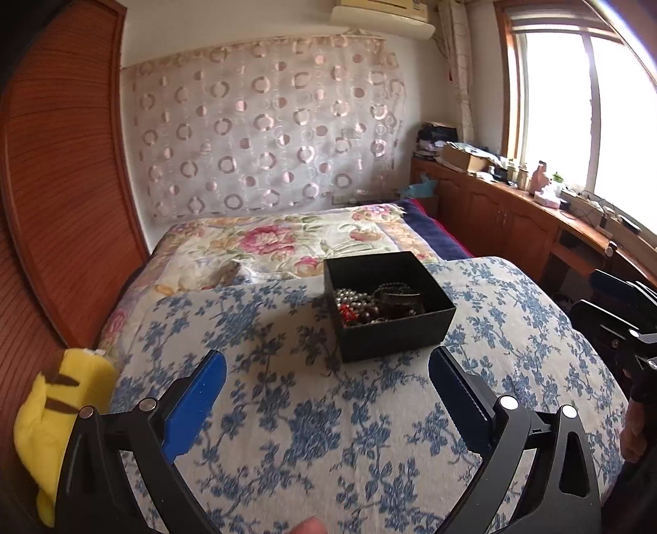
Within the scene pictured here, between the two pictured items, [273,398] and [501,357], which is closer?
[273,398]

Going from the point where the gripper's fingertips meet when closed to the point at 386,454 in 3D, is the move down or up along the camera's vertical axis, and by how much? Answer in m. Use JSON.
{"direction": "down", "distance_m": 0.118}

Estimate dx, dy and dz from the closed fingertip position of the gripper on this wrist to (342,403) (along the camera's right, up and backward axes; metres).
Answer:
(0.014, -0.086, -0.095)

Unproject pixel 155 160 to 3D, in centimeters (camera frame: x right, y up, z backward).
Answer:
(-141.5, 97.1, -153.7)

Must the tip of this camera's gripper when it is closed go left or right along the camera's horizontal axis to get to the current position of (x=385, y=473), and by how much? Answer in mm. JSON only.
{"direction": "right", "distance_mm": 49}

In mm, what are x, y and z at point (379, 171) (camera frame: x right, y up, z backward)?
(444, 943, -2034)

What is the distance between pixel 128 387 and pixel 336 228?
3.720 ft

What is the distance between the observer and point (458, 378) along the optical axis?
0.08 m

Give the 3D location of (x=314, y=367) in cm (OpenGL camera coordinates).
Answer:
(-1.5, -9.5, -26.1)

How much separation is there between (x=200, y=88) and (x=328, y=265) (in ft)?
6.60

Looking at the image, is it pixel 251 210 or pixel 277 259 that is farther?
pixel 251 210

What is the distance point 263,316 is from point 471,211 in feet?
5.49

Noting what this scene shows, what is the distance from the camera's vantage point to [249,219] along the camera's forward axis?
134.8 centimetres

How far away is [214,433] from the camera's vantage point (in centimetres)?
19.2

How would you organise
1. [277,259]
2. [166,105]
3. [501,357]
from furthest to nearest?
[166,105] → [277,259] → [501,357]

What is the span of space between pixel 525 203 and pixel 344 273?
4.401 feet

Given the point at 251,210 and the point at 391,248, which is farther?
the point at 251,210

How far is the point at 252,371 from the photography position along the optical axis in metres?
0.26

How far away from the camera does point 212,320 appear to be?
322 mm

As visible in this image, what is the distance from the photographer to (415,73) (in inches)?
62.38

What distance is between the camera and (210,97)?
1.40 meters

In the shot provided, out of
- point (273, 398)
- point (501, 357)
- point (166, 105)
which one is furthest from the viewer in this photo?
point (166, 105)

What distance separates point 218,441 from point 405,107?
2.42 metres

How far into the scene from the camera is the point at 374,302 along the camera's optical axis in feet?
1.09

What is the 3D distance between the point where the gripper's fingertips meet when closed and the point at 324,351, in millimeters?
157

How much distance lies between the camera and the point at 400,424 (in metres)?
0.20

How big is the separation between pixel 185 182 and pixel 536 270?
2.54 meters
